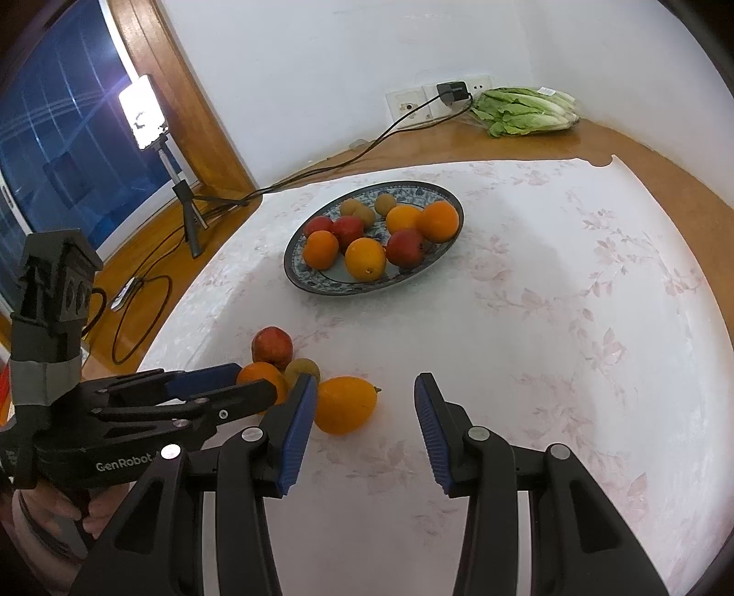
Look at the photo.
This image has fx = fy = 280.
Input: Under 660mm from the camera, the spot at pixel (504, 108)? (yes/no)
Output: Yes
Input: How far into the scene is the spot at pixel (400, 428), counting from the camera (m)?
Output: Approximately 0.150m
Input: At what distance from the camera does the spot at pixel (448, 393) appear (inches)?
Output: Approximately 6.1in
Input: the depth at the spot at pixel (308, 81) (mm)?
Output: Approximately 419mm
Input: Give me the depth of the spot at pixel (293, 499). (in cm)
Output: Approximately 13.8cm
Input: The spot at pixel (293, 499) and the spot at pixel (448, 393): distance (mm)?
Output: Approximately 114mm
